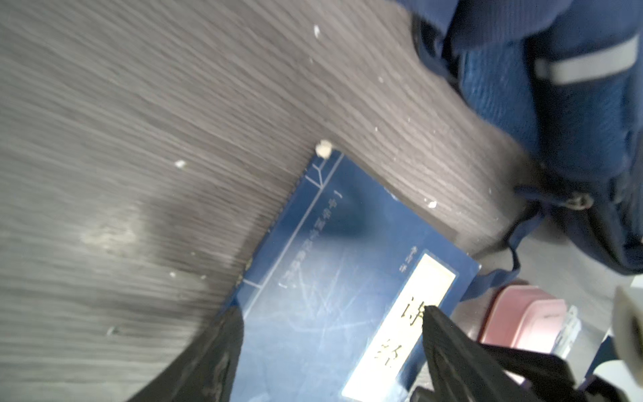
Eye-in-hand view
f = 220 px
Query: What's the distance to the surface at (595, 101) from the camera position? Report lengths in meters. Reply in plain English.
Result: In this image, the depth of the surface at (595, 101) is roughly 0.109 m.
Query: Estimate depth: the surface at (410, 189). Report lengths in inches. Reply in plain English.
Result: The surface at (410, 189) appears at a camera distance of 5.3 in.
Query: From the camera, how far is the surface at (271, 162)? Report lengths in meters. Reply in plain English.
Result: From where the picture was taken, the surface at (271, 162) is about 0.096 m away.
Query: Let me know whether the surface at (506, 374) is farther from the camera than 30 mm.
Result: yes
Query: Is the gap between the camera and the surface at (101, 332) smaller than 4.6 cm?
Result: no
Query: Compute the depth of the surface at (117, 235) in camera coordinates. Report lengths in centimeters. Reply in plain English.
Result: In this image, the depth of the surface at (117, 235) is roughly 7.9 cm.
